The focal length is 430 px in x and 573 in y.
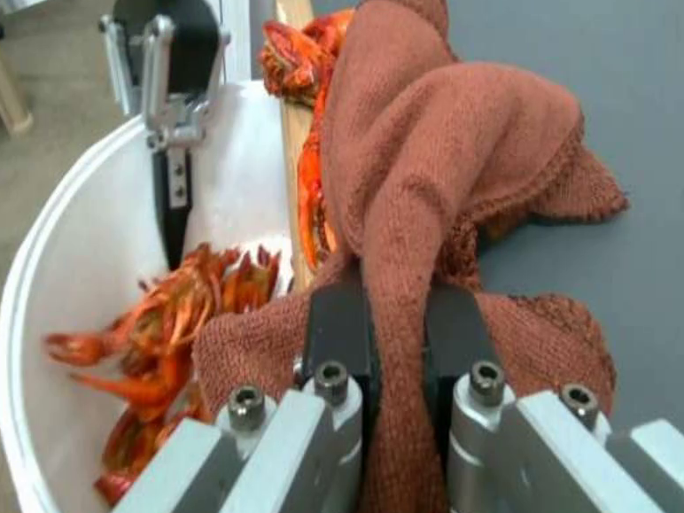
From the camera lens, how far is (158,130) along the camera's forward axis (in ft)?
0.830

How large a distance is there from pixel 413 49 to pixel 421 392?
10.2 centimetres

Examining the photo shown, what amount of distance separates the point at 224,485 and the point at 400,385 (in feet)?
0.130

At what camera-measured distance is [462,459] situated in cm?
8.4

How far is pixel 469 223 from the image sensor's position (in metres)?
0.139

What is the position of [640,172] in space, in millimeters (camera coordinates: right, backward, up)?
(149, -213, 32)

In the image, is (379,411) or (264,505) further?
(379,411)

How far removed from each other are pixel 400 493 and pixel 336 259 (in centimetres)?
6.0

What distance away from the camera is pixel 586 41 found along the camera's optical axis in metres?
0.302

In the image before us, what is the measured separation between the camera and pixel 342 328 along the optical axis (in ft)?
0.331

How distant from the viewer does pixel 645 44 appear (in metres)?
0.308

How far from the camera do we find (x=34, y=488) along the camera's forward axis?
6.86 inches

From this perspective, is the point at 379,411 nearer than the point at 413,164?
Yes

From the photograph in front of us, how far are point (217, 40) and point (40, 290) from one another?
134 mm

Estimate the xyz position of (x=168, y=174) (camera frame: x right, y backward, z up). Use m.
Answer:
(-0.105, -0.263, 0.037)

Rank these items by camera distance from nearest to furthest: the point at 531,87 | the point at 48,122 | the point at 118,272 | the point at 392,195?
the point at 392,195 < the point at 531,87 < the point at 118,272 < the point at 48,122

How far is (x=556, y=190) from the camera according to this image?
0.579 ft

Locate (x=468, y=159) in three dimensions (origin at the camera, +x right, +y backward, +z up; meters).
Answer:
(0.037, -0.128, 0.021)

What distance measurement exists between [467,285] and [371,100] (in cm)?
5.6

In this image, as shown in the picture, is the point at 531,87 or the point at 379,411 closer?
the point at 379,411

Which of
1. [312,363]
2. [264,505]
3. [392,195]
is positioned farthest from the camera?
[392,195]

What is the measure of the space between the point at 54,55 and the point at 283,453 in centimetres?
207.5

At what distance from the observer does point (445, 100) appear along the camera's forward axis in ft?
0.439
